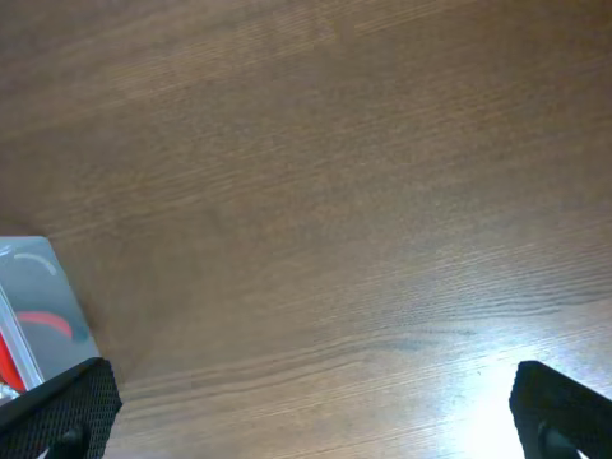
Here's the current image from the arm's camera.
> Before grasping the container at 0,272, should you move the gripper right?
No
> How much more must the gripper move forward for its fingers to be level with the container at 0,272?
0.171 m ahead.
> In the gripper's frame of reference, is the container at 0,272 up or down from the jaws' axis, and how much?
Go 0.074 m down.
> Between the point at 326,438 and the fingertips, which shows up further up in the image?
The fingertips are further up in the image.
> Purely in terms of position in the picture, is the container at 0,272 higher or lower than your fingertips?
The container at 0,272 is higher in the picture.
